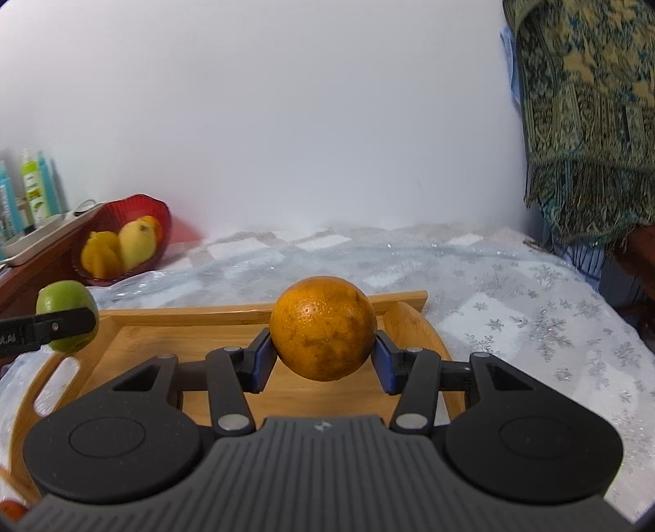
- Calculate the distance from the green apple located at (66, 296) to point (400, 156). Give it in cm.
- 54.4 cm
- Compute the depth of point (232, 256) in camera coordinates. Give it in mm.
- 478 mm
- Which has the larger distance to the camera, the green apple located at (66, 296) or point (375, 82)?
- point (375, 82)
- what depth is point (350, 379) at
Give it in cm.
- 21.7 cm
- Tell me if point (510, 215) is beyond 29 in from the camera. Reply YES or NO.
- NO
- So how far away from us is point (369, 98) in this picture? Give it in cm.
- 48.8 cm
